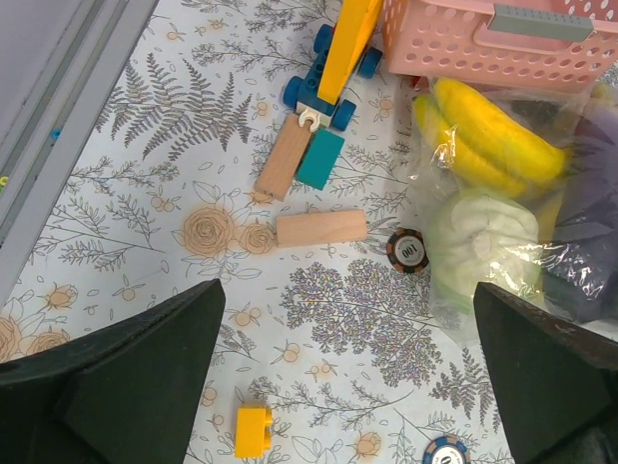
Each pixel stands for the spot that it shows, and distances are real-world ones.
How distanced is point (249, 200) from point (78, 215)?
0.436 ft

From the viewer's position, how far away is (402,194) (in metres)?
0.385

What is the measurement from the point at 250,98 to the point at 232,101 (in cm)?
1.6

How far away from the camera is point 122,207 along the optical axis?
1.190 ft

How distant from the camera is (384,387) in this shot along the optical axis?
0.342m

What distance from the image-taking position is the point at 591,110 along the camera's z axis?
1.040ft

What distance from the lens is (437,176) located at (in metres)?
0.327

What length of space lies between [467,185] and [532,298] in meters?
0.096

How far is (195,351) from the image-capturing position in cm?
12.8

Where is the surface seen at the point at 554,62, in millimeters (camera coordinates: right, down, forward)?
(205, -142, 339)

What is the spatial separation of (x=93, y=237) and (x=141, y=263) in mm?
43

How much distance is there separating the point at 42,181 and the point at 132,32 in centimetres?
15.5

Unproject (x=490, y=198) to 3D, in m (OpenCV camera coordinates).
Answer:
(0.130, -0.024, 0.296)

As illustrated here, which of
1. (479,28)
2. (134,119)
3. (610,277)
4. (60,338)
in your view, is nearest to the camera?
(610,277)

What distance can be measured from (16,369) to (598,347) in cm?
11.1

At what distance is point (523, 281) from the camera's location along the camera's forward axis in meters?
0.280

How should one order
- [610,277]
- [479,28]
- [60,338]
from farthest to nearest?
[60,338] > [479,28] > [610,277]

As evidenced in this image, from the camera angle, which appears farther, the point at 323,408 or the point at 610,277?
the point at 323,408

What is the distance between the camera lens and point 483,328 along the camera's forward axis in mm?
135

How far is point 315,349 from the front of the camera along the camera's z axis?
0.345m

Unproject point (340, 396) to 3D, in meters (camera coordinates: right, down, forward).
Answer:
(0.026, 0.130, 0.337)

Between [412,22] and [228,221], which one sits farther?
[228,221]

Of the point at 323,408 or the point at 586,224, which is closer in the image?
the point at 586,224
